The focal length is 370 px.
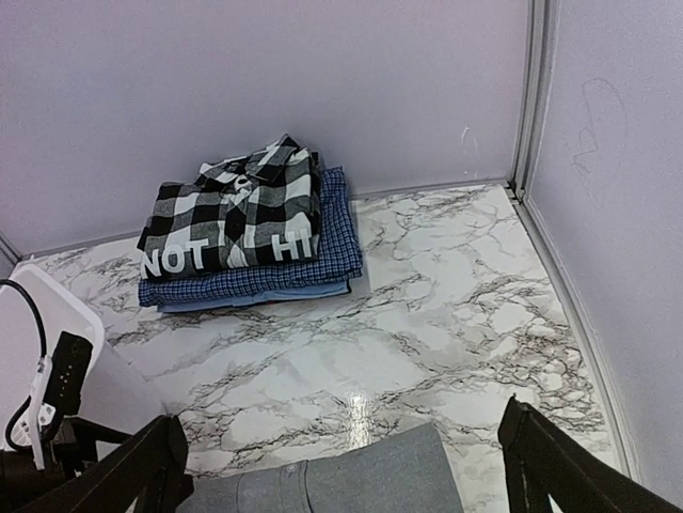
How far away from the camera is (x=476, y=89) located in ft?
1.607

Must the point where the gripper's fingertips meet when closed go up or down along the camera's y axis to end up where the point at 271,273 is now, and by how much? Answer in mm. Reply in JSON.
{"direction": "up", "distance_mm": 29}

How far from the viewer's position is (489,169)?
593 mm

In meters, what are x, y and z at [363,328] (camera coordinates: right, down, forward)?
(0.038, 0.092, 0.442)

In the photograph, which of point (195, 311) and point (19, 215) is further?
point (19, 215)

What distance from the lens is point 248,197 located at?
17.98 inches

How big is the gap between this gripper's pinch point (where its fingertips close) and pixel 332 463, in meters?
0.242

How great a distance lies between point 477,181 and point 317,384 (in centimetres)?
44.4

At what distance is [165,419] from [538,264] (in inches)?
19.60

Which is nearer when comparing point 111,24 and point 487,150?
point 111,24

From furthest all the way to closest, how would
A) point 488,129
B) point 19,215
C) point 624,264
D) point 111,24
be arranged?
point 19,215 > point 488,129 > point 111,24 > point 624,264

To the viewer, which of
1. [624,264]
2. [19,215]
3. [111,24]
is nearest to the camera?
[624,264]

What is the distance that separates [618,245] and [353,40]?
1.410ft

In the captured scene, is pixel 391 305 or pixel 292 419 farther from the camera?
pixel 391 305

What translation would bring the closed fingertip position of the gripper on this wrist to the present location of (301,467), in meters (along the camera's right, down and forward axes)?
(-0.029, 0.142, 0.202)

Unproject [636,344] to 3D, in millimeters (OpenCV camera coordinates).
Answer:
(349, 104, 313)

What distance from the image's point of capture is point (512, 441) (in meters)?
0.085

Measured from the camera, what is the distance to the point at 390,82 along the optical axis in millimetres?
487

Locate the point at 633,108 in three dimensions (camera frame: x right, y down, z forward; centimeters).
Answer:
(31.7, -15.3, 27.6)

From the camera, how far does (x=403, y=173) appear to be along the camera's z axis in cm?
60.2

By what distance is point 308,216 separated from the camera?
0.435 m

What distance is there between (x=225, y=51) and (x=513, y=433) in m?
0.529

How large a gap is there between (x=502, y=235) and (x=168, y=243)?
1.525ft

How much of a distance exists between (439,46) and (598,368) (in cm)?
46.6

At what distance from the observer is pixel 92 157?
551 millimetres

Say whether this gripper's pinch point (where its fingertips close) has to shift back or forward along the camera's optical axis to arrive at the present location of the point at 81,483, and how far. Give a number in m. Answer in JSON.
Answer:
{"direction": "back", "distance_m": 0.037}

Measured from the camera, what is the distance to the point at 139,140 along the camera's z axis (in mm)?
536
